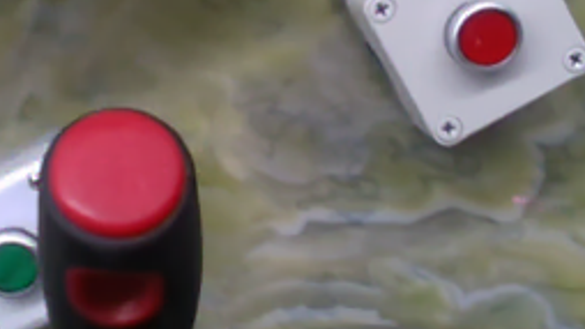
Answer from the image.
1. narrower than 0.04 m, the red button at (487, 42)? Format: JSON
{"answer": true}
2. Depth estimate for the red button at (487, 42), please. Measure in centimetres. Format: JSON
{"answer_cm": 42.9}
